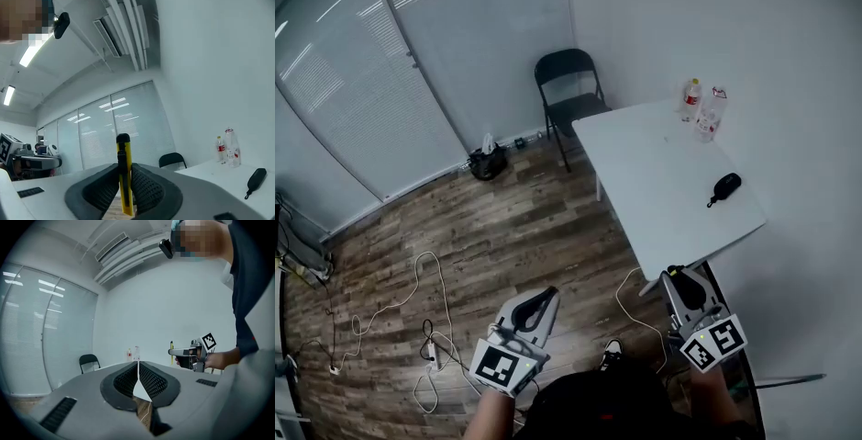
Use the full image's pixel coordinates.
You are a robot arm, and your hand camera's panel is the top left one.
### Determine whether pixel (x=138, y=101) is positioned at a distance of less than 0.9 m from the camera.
nope

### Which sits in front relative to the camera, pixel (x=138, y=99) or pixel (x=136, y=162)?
pixel (x=136, y=162)

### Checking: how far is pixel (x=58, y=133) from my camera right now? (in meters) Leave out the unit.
2.29

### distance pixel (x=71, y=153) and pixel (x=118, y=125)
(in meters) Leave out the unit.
1.76

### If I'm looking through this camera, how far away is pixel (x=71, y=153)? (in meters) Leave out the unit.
1.96

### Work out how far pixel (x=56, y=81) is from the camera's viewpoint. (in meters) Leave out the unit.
2.34

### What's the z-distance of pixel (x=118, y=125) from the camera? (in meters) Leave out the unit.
1.97

